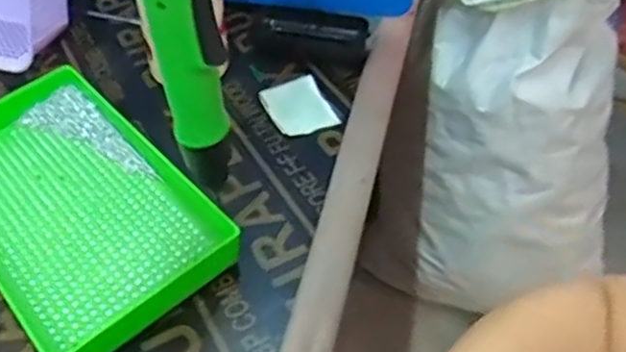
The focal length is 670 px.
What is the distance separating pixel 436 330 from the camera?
3.846 feet

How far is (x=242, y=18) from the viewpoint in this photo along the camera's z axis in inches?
26.69

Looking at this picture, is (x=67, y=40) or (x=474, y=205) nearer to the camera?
(x=67, y=40)

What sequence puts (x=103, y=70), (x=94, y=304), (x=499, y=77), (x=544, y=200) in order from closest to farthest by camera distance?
(x=94, y=304)
(x=103, y=70)
(x=499, y=77)
(x=544, y=200)

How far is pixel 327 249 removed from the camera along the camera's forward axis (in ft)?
1.568

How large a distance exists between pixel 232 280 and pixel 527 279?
68.7cm

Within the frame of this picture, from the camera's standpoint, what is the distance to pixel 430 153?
39.31 inches

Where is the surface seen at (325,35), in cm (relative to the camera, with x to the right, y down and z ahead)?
(1.2, -13.5, 64.5)

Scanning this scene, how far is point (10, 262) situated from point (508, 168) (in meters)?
0.687

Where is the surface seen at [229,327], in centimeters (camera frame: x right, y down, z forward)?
(-5.7, 10.1, 45.7)

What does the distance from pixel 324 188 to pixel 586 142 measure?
55.0 centimetres

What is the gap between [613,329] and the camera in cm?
39.7

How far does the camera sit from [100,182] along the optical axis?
515 millimetres

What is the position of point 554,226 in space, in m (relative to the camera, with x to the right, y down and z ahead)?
(0.335, 0.068, 1.006)

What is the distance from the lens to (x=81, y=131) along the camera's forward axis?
21.45 inches

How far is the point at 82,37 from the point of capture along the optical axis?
0.651m

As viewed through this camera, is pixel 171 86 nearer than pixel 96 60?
Yes

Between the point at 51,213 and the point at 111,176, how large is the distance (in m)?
0.054

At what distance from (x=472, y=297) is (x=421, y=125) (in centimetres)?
29.8

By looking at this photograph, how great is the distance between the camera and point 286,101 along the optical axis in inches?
23.05

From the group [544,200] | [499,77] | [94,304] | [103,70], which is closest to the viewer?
[94,304]

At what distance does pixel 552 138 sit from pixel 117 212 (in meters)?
0.622

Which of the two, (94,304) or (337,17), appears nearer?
(94,304)
